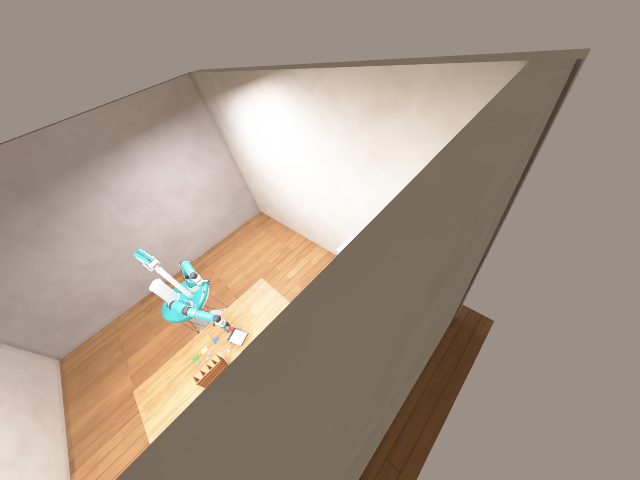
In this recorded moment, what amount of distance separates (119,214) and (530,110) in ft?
14.625

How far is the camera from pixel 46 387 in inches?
121.49

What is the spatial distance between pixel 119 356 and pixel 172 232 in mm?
1975

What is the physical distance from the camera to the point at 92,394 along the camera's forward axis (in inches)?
122.52

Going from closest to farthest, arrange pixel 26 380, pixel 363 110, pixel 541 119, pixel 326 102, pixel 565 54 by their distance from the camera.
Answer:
1. pixel 541 119
2. pixel 565 54
3. pixel 363 110
4. pixel 326 102
5. pixel 26 380

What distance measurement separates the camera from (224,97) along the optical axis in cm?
311.2

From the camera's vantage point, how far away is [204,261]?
443.3 centimetres

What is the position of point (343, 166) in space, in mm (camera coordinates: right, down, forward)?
(239, -747, 2366)

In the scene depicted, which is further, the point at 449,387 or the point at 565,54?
the point at 449,387

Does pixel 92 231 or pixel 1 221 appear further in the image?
pixel 92 231

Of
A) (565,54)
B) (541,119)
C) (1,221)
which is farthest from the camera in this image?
(1,221)

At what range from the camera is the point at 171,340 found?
342.4 centimetres

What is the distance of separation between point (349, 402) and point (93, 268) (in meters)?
4.496

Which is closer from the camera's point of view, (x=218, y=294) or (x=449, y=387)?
(x=449, y=387)

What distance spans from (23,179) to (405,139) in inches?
160.82

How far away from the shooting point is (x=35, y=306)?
3.133 metres

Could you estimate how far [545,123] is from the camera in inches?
43.81

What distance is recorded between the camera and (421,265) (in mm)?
454

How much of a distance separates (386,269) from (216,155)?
4318 mm

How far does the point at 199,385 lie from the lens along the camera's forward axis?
6.636ft

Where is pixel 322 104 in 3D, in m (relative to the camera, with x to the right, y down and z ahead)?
(0.022, -1.188, 2.041)

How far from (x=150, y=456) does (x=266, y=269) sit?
3.716 metres

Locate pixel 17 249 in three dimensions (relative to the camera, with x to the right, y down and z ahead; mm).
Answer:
(-3653, 115, 2810)
